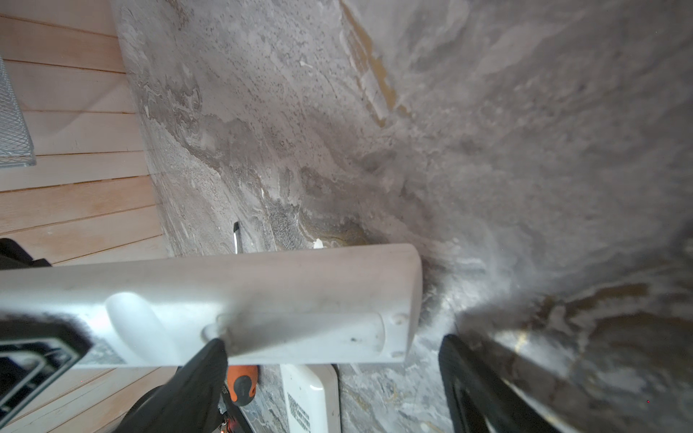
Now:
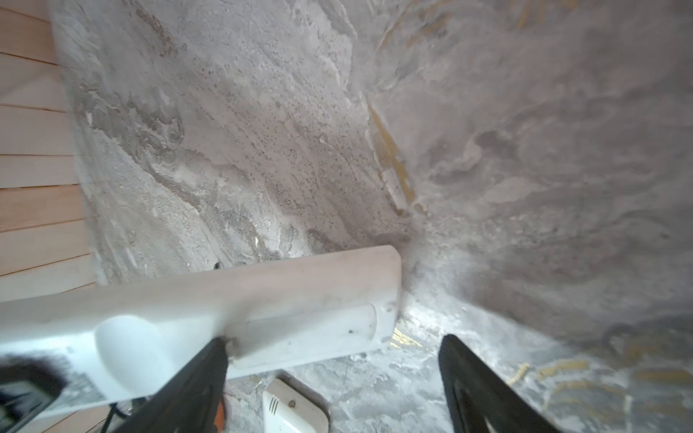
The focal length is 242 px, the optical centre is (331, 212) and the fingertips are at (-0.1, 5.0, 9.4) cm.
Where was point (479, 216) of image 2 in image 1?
[473, 99]
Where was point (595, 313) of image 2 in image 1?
[656, 204]
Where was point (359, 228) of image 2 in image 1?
[345, 154]
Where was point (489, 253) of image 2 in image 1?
[490, 147]
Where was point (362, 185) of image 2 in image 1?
[343, 102]
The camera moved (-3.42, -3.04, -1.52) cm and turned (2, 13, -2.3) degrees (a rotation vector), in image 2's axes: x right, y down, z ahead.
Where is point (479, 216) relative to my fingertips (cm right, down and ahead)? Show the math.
In image 1: (473, 99)
Lens distortion: small
Without the rotation = (473, 99) rotated by (-2, -13, 2.3) degrees = (409, 124)
Shift in y = 124 - 216 = -92 px
Pixels from centre = 124 - 212 = -88 px
Depth = (focal length * move down - pixels from centre * move ahead) / shift = (242 * (-3.04) - (-88) * (-1.52)) / (-92) = (-735.68 - 133.76) / (-92) = -869.44 / (-92) = 9.5 cm
Right of the camera = (x - centre x) * depth / focal length = (479 - 331) * 9.5 / 242 = 5.8 cm
Down from the camera = (y - centre y) * depth / focal length = (216 - 212) * 9.5 / 242 = 0.2 cm
Offset = (right, down, depth) - fingertips = (5.8, 0.2, 9.5) - (-0.1, 5.0, 9.4) = (5.9, -4.8, 0.1) cm
Between the fingers? no
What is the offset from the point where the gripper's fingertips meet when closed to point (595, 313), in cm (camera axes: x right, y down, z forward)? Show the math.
In image 1: (656, 204)
Lens distortion: small
Without the rotation = (656, 204) rotated by (-2, -13, 2.3) degrees = (536, 223)
Shift in y = 223 - 313 = -90 px
Pixels from centre = 223 - 212 = 11 px
Depth = (focal length * move down - pixels from centre * move ahead) / shift = (242 * (-3.04) - 11 * (-1.52)) / (-90) = (-735.68 - (-16.72)) / (-90) = -718.96 / (-90) = 8.0 cm
Right of the camera: about 8.7 cm
Down from the camera: about 3.1 cm
Offset = (right, down, depth) - fingertips = (8.7, 3.1, 8.0) - (-0.1, 5.0, 9.4) = (8.8, -1.9, -1.4) cm
Between the fingers? no
